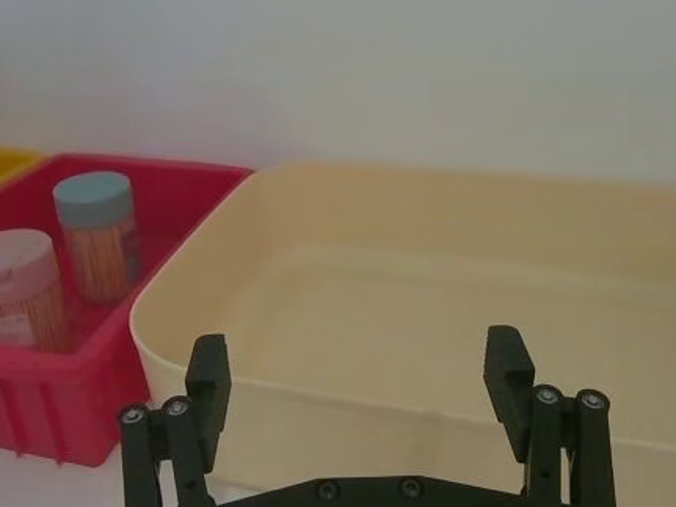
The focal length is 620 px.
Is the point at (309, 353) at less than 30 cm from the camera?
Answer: No
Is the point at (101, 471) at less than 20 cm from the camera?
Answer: No
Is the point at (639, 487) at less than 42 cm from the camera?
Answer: Yes
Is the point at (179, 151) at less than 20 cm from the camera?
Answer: No
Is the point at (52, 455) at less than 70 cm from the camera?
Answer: Yes
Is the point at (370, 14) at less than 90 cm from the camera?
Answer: Yes
